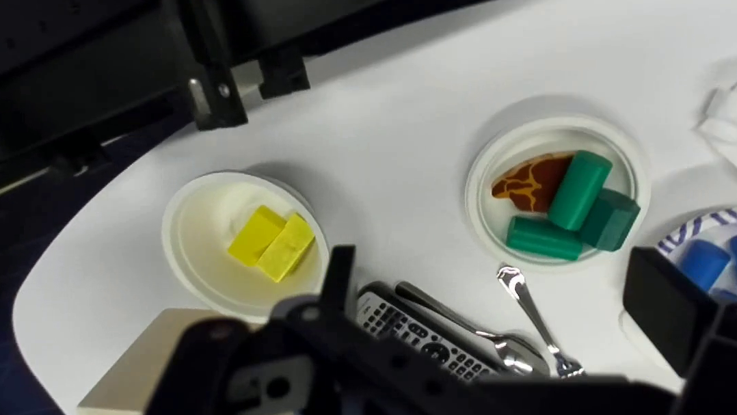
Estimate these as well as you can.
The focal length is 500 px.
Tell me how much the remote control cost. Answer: I can't tell the remote control's price from the photo.
I'm trying to figure out if point column 500, row 403 or point column 311, row 312 is closer to the camera. Which? Answer: point column 500, row 403
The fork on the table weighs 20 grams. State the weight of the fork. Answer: The fork weighs 20 grams.
Can you measure the remote located at column 420, row 333 to point column 644, row 212? Answer: 231 mm
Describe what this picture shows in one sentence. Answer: A white table seen from above holds a bowl with yellow blocks, a plate with green blocks and a brown toy piece, a remote control, a spoon, a fork and some blue objects at the right edge, with dark gripper parts in the foreground.
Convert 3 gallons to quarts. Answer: 3 gallons is 12 quarts.
Camera-to-remote located at column 420, row 333 range? Answer: 488 mm
If I'm looking through this camera, how far away is point column 644, row 212? Answer: 408 mm
